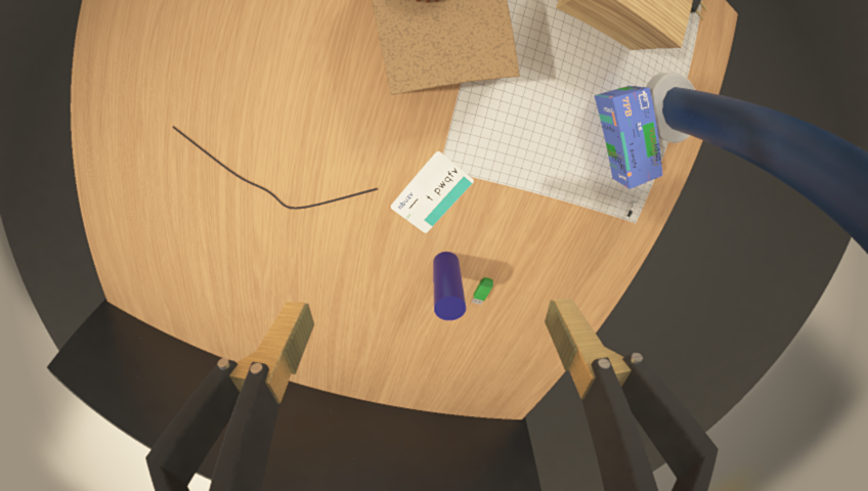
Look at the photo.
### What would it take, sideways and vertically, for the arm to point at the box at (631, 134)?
Right: 21.5 cm, then up: 6.5 cm

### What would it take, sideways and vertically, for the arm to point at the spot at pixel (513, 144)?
Right: 9.3 cm, then up: 3.4 cm

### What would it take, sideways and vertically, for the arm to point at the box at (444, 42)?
Right: 1.3 cm, then up: 13.0 cm

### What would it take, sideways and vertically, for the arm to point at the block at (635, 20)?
Right: 18.5 cm, then up: 17.8 cm

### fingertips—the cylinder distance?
Approx. 19.1 cm

